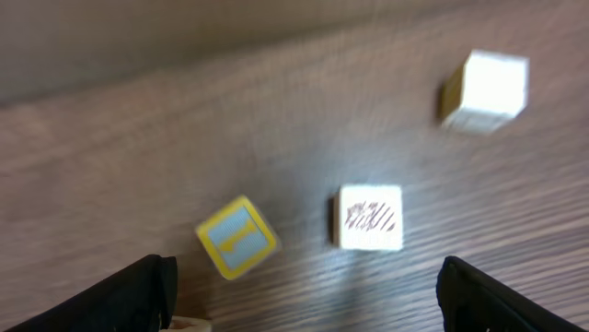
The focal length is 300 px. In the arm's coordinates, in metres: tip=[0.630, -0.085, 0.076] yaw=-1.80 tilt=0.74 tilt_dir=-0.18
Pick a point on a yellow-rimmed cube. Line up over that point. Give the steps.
Yellow-rimmed cube: pixel (236, 235)
Going straight down, the gripper lands at: (298, 263)
Offset right in the image ≈ -0.030 m
Offset up in the image ≈ 0.014 m
Image right, in the arm's axes = (cos(yaw), sin(yaw)) = (cos(-1.80), sin(-1.80)) = (-0.227, -0.974)
Image up, in the arm's axes = (-sin(yaw), cos(yaw)) = (0.974, -0.227)
Move = offset right * image right + offset up * image up = -0.030 * (-0.227, -0.974) + 0.014 * (0.974, -0.227) = (0.020, 0.026) m
Goal = tip + move = (0.630, -0.085) + (0.020, 0.026) = (0.650, -0.059) m
Distance to move = sqrt(0.020^2 + 0.026^2) = 0.033 m
Lined up to begin with (within 0.02 m)? 0.033 >= 0.02, so no
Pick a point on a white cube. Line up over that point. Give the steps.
White cube: pixel (485, 88)
Going straight down, the gripper lands at: (298, 263)
Offset right in the image ≈ 0.100 m
Offset up in the image ≈ 0.091 m
Image right, in the arm's axes = (cos(yaw), sin(yaw)) = (cos(-1.80), sin(-1.80)) = (-0.227, -0.974)
Image up, in the arm's axes = (-sin(yaw), cos(yaw)) = (0.974, -0.227)
Move = offset right * image right + offset up * image up = 0.100 * (-0.227, -0.974) + 0.091 * (0.974, -0.227) = (0.066, -0.118) m
Goal = tip + move = (0.630, -0.085) + (0.066, -0.118) = (0.696, -0.203) m
Distance to move = sqrt(0.066^2 + (-0.118)^2) = 0.135 m
Lined up to begin with (within 0.02 m)? 0.135 >= 0.02, so no
